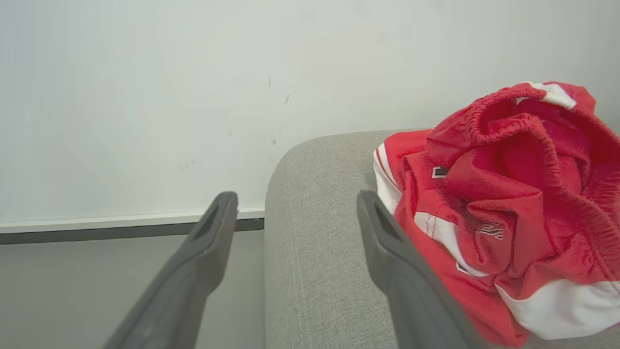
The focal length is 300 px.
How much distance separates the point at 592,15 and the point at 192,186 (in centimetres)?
88.3

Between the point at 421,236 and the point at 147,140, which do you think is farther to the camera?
the point at 147,140

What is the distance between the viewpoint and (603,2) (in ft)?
1.782

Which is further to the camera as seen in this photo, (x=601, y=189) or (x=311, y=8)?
(x=311, y=8)

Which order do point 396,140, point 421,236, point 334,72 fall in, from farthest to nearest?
point 334,72 > point 396,140 > point 421,236

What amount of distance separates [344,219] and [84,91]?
0.557 metres

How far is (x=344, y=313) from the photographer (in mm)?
236

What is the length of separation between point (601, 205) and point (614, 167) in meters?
0.026

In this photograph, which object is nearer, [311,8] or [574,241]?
[574,241]

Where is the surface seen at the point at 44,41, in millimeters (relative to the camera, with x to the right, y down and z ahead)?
(-460, -232, 501)

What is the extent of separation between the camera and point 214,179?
0.672 meters

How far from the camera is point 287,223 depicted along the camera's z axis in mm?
354

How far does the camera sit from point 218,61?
546mm

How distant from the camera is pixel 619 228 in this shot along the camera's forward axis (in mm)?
167

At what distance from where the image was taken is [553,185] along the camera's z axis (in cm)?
17.2

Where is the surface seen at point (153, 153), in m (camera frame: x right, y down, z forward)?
(-0.332, -0.044, 0.627)

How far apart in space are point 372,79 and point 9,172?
799mm

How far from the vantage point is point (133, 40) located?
515mm

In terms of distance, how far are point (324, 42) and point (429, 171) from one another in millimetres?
382

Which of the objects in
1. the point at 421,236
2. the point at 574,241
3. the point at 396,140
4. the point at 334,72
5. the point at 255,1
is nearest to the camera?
the point at 574,241

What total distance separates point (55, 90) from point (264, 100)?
39.1 cm

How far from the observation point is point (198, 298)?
0.076m

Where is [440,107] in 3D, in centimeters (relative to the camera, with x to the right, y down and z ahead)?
(27.4, -14.0, 63.1)
